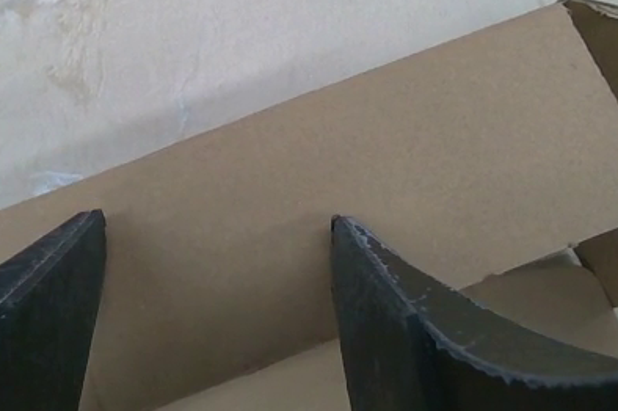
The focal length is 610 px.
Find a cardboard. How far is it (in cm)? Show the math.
Pixel: (485, 152)
Edge pixels: (157, 152), (241, 374)
Size in pixels = √((241 - 157)² + (374 - 152)²) = 237 px
Real size ≈ 5.7 cm
Depth = focal length × real size / size in pixels = 610 × 5.7 / 237 = 14.7 cm
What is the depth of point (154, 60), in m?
0.36
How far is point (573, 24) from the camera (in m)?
0.16
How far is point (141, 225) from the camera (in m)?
0.15
